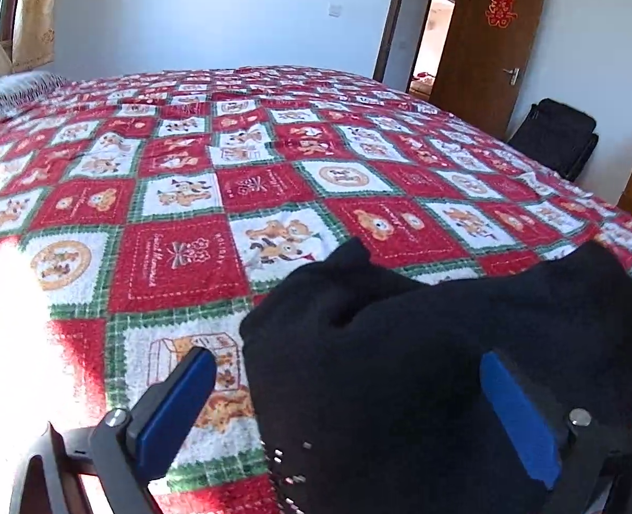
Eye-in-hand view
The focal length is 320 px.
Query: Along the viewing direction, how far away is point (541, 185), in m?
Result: That's 0.464 m.
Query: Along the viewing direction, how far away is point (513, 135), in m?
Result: That's 1.928 m.
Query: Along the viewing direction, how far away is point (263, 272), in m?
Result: That's 0.203 m.
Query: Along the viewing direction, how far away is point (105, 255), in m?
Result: That's 0.188 m.
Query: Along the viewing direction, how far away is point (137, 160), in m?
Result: That's 0.320 m.
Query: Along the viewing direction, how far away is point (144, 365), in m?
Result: That's 0.134 m.
